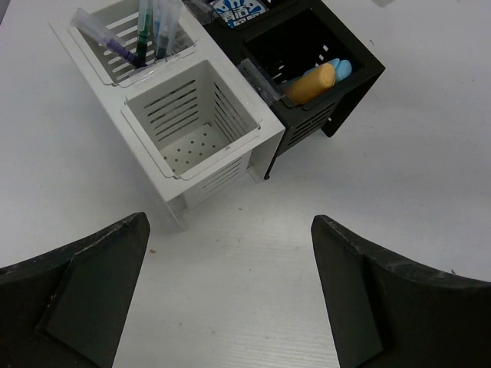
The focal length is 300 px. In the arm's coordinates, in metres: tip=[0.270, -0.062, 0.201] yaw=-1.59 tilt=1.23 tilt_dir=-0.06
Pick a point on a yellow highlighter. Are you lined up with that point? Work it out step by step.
Yellow highlighter: pixel (312, 84)
Spot straight below the gripper: (217, 260)
Error right in the image ≈ 0.071 m
Error up in the image ≈ 0.131 m
Image right, in the arm's axes = (cos(yaw), sin(yaw)) = (cos(-1.59), sin(-1.59)) = (-0.019, -1.000)
Image up, in the arm's axes = (-sin(yaw), cos(yaw)) = (1.000, -0.019)
Move = error right × image right + error up × image up = 0.071 × (-0.019, -1.000) + 0.131 × (1.000, -0.019) = (0.130, -0.073) m
Goal = tip + move = (0.270, -0.062) + (0.130, -0.073) = (0.400, -0.135) m
Length of the move = √(0.130² + (-0.073)²) = 0.149 m
Lined up (within 0.02 m)? 0.149 ≥ 0.02, so no
